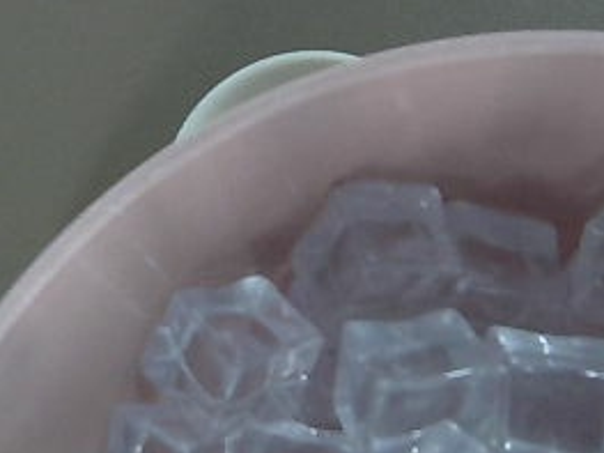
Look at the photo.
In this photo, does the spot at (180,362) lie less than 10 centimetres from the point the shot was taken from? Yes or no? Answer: no
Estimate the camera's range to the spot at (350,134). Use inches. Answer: about 6.9 inches
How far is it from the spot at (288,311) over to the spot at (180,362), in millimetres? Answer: about 22 millimetres
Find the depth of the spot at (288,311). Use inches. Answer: about 7.8 inches
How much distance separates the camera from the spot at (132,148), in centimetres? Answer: about 26.6 centimetres
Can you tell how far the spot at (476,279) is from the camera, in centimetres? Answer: about 19.6 centimetres
